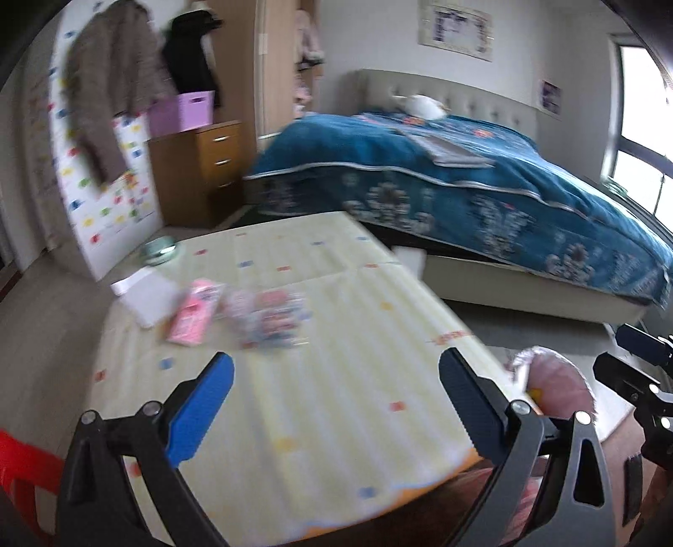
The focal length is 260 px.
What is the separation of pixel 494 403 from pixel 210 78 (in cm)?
177.6

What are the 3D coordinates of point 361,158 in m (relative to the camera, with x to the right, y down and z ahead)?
(0.053, -0.257, 0.486)

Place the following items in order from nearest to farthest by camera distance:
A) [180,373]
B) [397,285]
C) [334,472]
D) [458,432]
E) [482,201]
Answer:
[334,472] < [458,432] < [180,373] < [397,285] < [482,201]

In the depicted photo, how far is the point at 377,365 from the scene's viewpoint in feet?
0.763

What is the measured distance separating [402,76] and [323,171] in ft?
6.938

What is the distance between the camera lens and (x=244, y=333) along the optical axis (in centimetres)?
25.7

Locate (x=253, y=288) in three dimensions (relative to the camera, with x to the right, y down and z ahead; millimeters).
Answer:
(-104, 5, 315)

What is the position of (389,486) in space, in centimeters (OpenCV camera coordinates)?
(3.9, 14.6, 14.3)

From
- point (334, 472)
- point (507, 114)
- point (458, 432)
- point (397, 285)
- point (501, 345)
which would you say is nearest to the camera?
point (334, 472)

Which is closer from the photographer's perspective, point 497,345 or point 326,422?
point 326,422

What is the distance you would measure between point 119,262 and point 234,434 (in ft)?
4.839

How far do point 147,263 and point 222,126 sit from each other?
1.178m

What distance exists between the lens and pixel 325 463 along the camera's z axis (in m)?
0.158

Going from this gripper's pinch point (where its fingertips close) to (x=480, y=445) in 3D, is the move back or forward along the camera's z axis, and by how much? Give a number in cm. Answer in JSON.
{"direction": "back", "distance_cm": 6.5}

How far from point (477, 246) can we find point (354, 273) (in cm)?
41.6

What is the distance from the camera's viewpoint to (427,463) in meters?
0.156

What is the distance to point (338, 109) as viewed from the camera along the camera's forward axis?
2088 millimetres

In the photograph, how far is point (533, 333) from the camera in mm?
786

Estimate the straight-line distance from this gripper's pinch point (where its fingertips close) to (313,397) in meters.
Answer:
0.098

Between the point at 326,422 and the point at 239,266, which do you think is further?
the point at 239,266

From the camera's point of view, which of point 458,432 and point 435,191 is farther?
point 435,191

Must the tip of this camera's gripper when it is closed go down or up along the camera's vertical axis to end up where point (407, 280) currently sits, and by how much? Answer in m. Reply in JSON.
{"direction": "up", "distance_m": 0.039}

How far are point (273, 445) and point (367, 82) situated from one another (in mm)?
2565

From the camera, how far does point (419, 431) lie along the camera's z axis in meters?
0.179

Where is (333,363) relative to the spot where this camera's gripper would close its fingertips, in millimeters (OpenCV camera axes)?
(-2, 39, 103)

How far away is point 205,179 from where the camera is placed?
1.164 metres

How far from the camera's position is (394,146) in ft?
1.592
